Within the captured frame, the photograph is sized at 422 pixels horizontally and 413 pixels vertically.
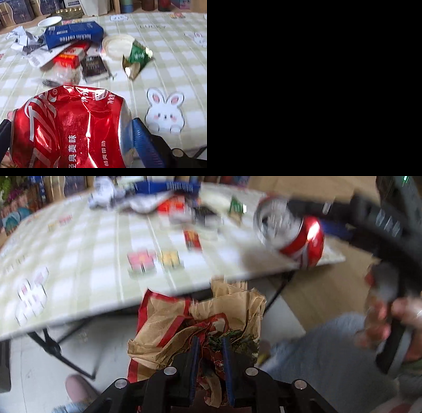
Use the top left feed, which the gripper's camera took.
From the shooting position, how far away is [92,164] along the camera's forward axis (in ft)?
0.32

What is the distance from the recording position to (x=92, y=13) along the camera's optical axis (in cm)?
68.1

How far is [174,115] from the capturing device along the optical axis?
0.831ft

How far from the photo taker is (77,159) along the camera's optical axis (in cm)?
10.1

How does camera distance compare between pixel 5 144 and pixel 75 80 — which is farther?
pixel 75 80

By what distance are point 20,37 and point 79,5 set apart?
1.821ft

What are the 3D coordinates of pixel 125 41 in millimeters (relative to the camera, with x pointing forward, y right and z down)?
(404, 59, -111)

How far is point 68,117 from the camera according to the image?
0.12m

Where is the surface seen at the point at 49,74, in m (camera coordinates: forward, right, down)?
(0.362, -0.129, -0.022)

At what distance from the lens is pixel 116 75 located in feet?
1.11

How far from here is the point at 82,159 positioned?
10.1cm

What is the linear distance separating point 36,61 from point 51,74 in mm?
48

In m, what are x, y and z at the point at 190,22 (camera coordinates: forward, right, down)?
(0.523, 0.351, -0.229)

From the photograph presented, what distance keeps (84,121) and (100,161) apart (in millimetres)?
32

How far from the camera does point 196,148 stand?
204mm

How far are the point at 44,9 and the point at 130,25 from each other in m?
0.58

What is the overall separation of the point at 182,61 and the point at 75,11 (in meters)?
0.66

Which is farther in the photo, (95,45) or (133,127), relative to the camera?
(95,45)

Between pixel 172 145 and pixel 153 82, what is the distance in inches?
5.46

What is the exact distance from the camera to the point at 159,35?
45.5cm

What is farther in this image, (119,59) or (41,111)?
(119,59)

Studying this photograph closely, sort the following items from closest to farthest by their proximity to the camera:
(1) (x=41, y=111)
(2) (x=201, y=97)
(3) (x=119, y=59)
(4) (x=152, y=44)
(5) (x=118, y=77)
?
(1) (x=41, y=111)
(2) (x=201, y=97)
(5) (x=118, y=77)
(3) (x=119, y=59)
(4) (x=152, y=44)

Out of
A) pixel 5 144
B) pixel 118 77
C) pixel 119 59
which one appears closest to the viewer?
pixel 5 144
